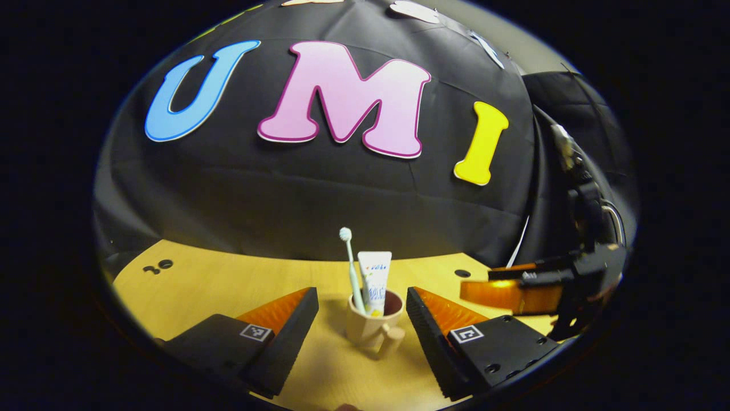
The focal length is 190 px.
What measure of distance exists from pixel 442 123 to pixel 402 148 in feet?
0.468

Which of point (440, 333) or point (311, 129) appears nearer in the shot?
point (440, 333)

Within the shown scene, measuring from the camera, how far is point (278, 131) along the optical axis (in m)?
0.289

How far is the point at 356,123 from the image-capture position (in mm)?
334

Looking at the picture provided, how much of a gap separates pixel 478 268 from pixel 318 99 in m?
0.691

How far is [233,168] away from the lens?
0.293 m

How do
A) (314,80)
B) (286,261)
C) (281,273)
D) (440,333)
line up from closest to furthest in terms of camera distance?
(440,333) < (314,80) < (281,273) < (286,261)

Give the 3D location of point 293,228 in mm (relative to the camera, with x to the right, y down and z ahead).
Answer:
(-162, 46, 397)

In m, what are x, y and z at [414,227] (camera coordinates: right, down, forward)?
(0.137, 0.052, 0.475)

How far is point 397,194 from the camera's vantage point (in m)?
0.424

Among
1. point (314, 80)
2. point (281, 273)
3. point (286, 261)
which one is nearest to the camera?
point (314, 80)

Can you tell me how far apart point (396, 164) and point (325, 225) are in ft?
0.740

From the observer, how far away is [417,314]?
0.355 ft

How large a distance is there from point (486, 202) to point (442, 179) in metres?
0.225

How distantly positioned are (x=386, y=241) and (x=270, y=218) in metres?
0.298

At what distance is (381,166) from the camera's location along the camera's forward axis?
1.268 ft

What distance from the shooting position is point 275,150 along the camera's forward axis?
1.008 feet

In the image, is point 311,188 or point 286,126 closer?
point 286,126

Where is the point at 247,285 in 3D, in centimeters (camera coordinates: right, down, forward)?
(-23.5, 17.2, 28.8)

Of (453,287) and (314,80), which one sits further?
(453,287)

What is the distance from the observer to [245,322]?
6.7 centimetres

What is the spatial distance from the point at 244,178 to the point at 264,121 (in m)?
0.135

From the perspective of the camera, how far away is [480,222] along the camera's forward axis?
540 mm
